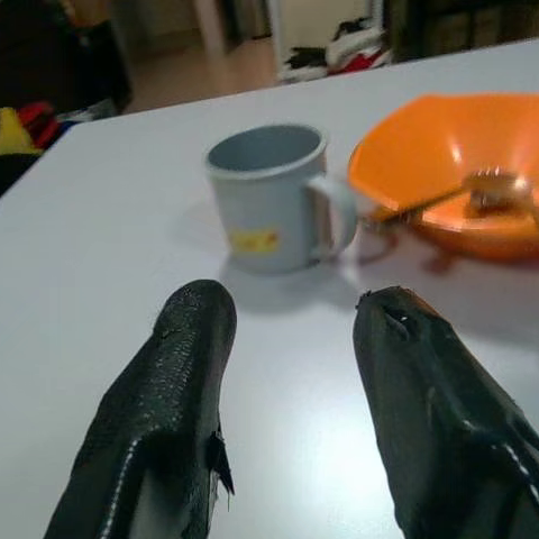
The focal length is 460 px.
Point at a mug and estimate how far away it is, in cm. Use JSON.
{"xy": [271, 193], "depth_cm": 27.6}
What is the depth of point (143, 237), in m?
0.40
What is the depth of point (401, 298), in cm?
8.5
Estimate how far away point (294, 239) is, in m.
0.30
